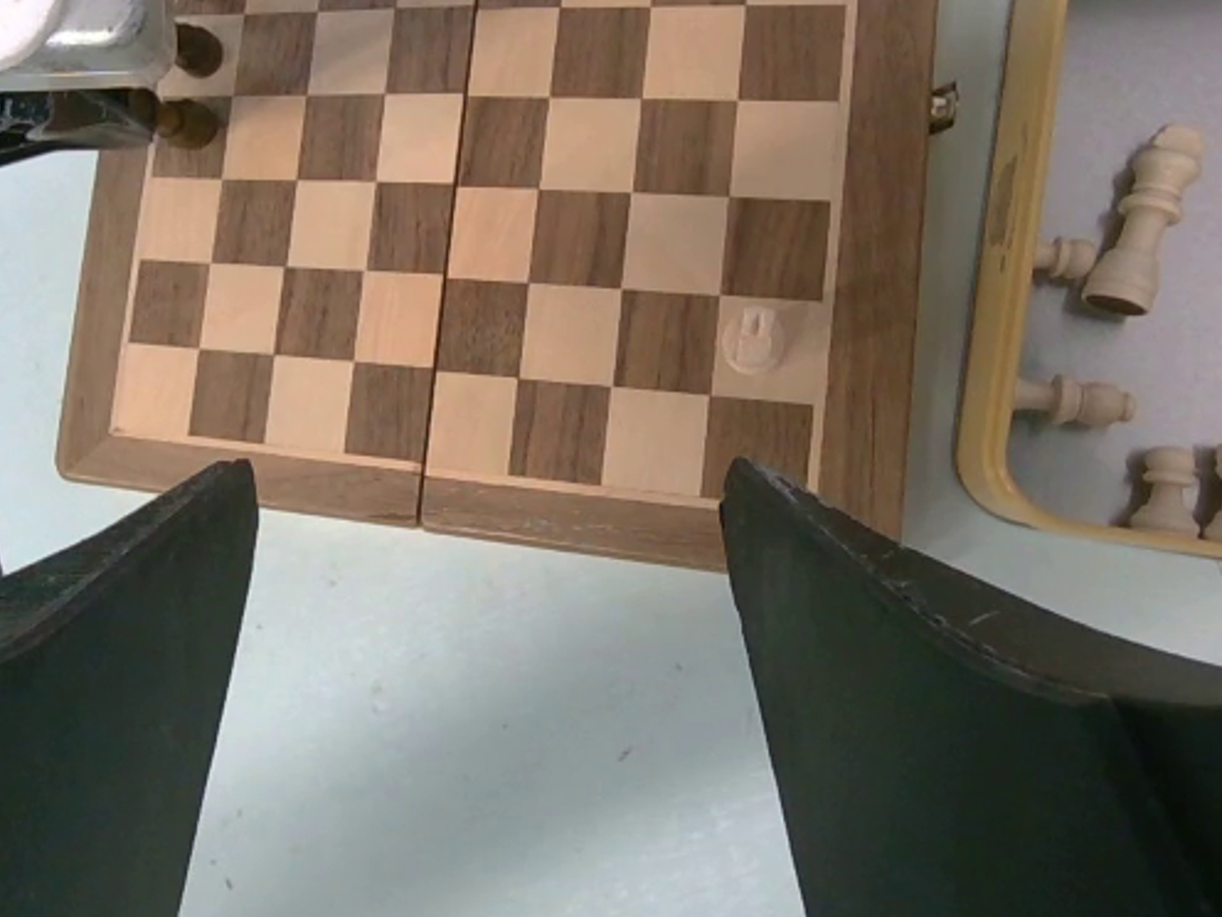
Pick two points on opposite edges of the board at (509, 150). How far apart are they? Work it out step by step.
Actual span ≈ 23.0 cm
Opposite edges: (224, 131), (920, 179)
Span in pixels = √((920 − 224)² + (179 − 131)²) = 698 px
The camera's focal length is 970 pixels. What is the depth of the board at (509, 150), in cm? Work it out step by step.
Depth = focal length × actual span / span in pixels = 970 × 23.0 / 698 = 32.0 cm
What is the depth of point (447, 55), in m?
0.321
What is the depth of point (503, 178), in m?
0.312
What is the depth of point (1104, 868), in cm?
6.0
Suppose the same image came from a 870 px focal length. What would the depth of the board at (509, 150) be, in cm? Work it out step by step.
Depth = focal length × actual span / span in pixels = 870 × 23.0 / 698 = 28.7 cm
